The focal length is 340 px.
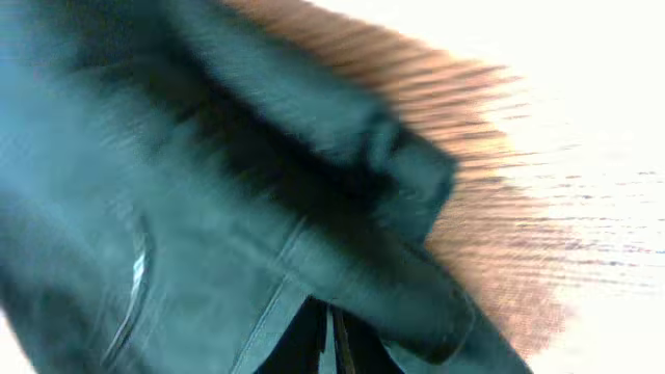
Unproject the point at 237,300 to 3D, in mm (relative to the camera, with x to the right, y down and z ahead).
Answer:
(-36, 45, 131)

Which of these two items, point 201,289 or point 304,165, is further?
point 201,289

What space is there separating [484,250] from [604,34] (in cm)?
5.5

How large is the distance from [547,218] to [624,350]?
0.125 feet

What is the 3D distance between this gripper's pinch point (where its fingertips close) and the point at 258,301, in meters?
0.041

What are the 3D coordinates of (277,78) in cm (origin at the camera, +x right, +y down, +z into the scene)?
(-1.5, -3.1, 9.8)

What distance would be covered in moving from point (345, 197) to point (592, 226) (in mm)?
62

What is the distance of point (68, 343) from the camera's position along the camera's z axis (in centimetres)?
21.1

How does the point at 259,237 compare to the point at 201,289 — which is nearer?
the point at 259,237

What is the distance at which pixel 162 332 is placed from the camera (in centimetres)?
16.1

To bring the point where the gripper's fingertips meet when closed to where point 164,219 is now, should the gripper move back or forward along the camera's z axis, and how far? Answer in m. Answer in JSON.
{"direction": "forward", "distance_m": 0.043}

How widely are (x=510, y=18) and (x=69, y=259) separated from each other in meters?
0.232

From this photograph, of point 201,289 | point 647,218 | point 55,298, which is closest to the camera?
point 647,218

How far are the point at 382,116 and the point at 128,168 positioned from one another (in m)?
0.107

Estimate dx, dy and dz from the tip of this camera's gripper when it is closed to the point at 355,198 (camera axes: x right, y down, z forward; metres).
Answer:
(0.008, -0.031, 0.007)

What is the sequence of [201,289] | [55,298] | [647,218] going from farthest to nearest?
[55,298], [201,289], [647,218]

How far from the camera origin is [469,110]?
0.082m

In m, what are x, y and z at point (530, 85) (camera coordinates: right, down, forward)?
(0.044, -0.022, 0.074)

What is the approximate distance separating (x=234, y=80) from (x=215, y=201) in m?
0.041

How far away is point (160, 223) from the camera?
140 millimetres

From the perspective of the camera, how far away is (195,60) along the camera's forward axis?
0.108 m

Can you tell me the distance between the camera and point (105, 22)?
11.5cm

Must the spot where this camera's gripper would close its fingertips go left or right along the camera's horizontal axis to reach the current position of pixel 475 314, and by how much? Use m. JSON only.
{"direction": "right", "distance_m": 0.042}

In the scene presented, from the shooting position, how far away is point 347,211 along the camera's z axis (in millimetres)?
101

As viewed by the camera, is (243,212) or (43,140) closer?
(243,212)

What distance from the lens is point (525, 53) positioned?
0.073 meters

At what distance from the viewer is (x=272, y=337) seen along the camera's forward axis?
126 mm
